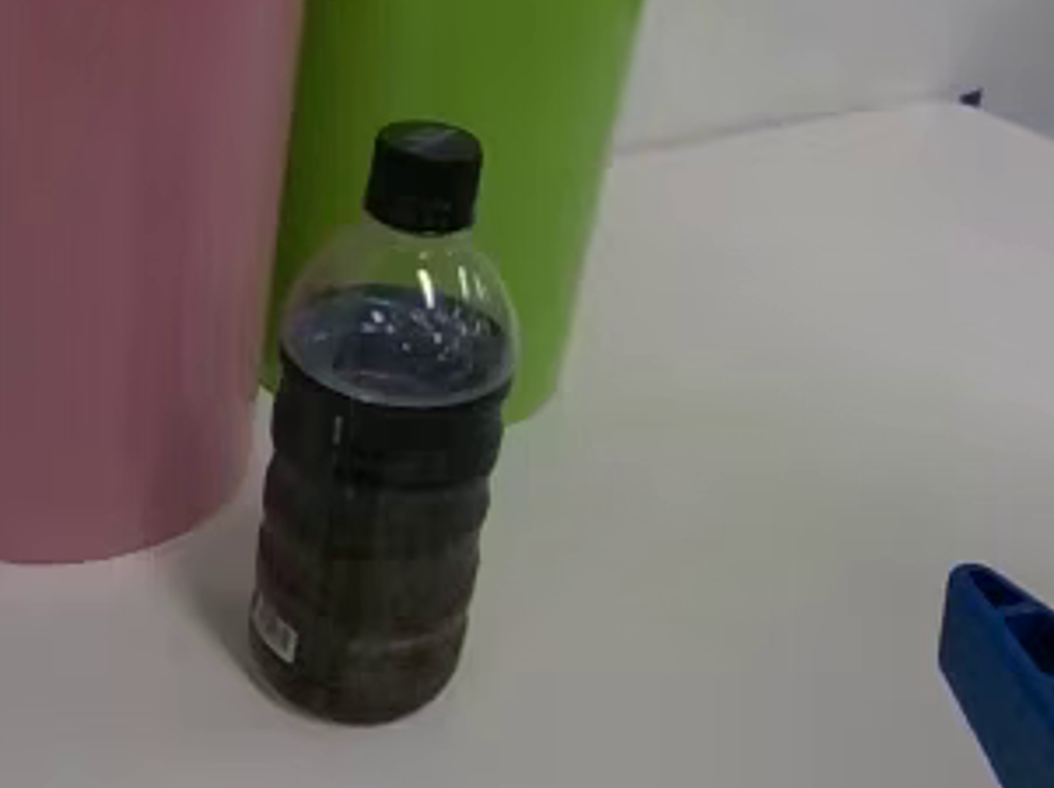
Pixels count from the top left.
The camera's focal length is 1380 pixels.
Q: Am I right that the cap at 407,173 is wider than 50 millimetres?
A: No.
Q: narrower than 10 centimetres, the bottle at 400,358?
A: Yes.
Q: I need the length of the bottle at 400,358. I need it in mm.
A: 184
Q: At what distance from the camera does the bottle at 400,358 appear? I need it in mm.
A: 375
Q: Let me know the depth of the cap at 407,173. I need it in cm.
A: 36.8
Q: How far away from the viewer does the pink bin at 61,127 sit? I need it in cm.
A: 40.1
